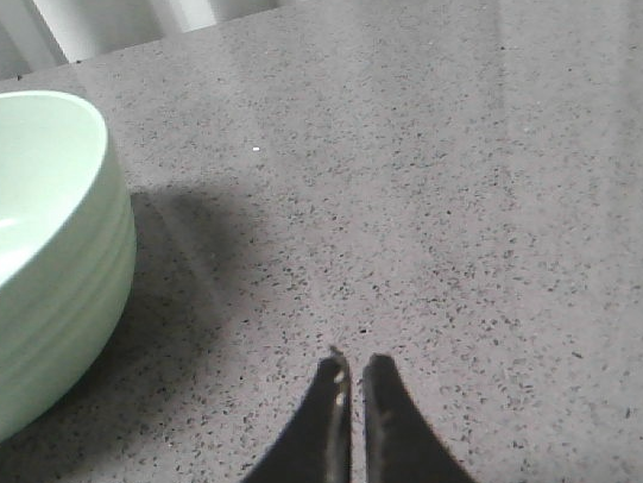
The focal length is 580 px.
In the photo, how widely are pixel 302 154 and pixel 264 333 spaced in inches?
5.75

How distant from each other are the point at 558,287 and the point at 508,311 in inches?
0.99

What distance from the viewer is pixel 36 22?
612mm

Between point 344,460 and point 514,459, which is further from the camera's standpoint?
point 514,459

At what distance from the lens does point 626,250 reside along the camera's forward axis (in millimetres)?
257

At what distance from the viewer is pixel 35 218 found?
33.6 centimetres

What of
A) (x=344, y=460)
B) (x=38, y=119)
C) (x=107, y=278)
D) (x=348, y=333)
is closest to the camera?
(x=344, y=460)

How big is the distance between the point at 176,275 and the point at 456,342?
15.9 cm

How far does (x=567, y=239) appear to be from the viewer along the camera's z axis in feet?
0.886

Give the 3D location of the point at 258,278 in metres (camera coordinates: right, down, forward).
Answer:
(-0.033, 0.019, 0.305)

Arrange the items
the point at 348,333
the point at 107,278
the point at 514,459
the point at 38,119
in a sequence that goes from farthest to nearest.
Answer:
the point at 38,119 > the point at 348,333 > the point at 107,278 > the point at 514,459

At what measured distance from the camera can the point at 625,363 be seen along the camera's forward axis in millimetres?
218

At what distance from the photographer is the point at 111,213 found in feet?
0.774

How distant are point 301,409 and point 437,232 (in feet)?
0.707

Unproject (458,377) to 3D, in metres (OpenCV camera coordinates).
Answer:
(0.055, 0.055, 0.233)

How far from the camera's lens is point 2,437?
0.762 ft

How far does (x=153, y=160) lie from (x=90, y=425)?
21.3cm

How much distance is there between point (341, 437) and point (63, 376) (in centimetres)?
18.5

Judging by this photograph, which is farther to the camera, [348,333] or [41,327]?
[348,333]

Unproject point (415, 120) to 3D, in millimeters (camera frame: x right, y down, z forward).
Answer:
(61, -78, 376)

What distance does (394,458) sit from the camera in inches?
3.03

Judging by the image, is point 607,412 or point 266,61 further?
point 266,61

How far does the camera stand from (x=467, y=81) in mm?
394
